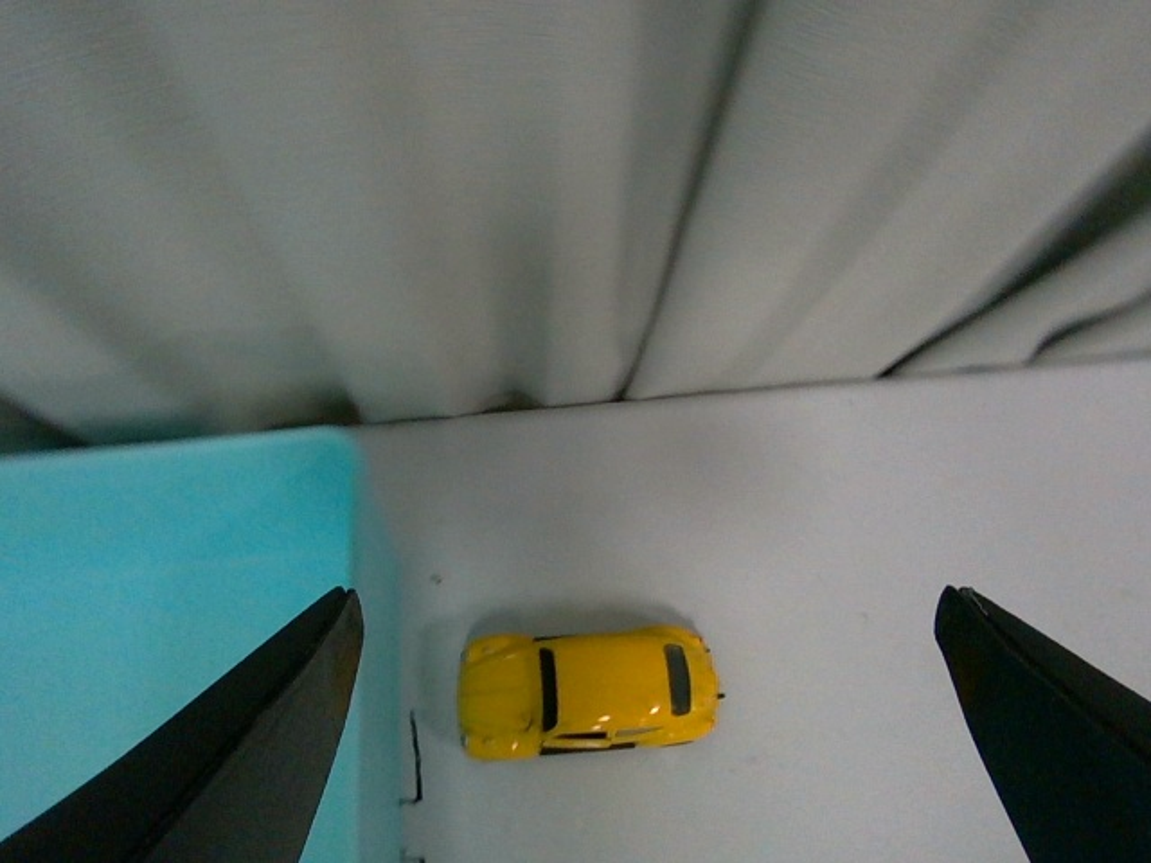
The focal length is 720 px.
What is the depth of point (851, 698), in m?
0.301
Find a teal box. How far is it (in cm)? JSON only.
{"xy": [162, 592], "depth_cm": 30.2}
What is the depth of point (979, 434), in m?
0.360
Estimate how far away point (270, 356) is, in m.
0.283
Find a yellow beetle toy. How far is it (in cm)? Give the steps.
Position in the image: (587, 691)
Opposite edges: (456, 699), (719, 686)
Size in the image = √((719 - 456)² + (699 - 686)²) = 263 px
Actual size ≈ 10.1 cm
Distance from the camera = focal length · actual size / size in the image = 720 · 10.1 / 263 = 27.7 cm
